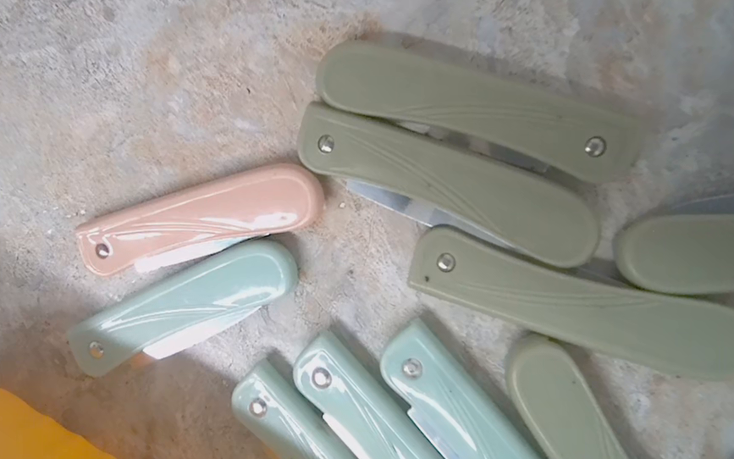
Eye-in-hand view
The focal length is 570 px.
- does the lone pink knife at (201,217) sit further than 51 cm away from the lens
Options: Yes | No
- No
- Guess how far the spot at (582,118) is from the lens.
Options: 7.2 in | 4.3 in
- 7.2 in
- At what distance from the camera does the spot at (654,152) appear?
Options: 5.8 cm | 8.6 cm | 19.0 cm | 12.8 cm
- 19.0 cm
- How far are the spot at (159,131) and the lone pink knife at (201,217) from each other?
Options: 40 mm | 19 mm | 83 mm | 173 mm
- 40 mm
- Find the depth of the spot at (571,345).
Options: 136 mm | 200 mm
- 200 mm
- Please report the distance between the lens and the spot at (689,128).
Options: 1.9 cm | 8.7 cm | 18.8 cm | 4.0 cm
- 18.8 cm
